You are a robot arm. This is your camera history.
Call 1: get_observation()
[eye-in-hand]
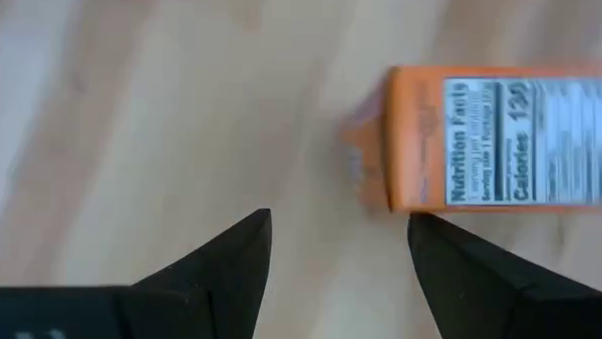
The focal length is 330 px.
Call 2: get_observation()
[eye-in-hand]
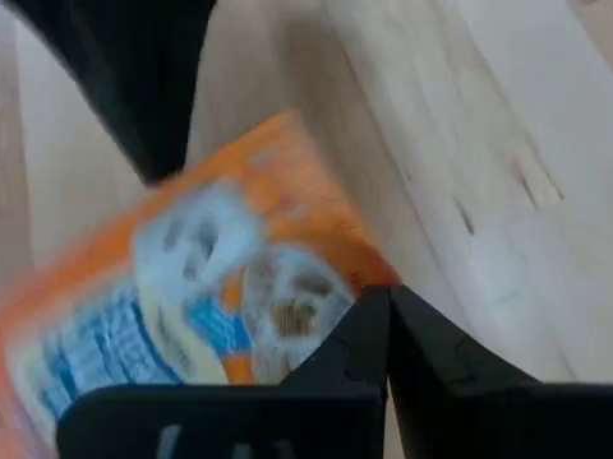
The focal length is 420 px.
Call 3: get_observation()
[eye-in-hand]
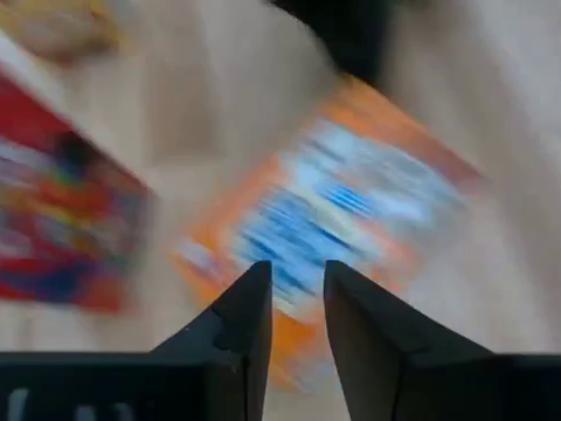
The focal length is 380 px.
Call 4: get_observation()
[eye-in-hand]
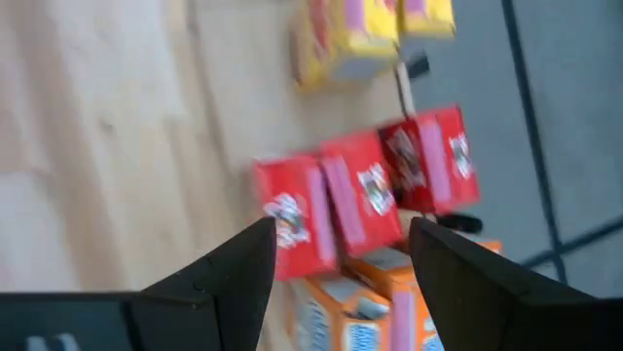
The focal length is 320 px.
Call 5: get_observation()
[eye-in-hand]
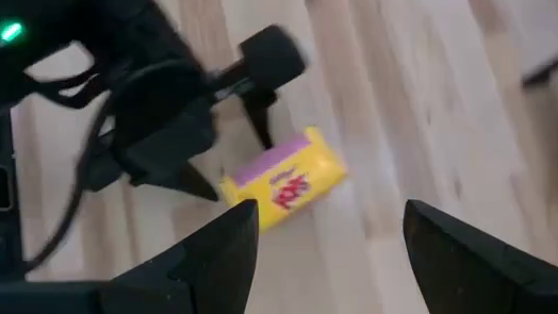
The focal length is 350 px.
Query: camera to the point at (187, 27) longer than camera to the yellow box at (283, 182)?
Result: yes
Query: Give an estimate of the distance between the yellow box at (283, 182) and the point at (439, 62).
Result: around 230 mm
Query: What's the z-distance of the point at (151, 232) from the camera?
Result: around 339 mm
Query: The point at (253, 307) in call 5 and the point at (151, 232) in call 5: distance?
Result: around 121 mm
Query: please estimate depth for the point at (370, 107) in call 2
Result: around 181 mm
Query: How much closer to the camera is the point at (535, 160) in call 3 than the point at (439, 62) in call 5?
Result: 155 mm
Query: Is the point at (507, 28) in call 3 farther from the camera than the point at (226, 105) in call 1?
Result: yes
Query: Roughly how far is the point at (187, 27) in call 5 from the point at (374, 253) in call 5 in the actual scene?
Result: around 303 mm
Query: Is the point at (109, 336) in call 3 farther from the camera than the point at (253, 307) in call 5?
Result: no
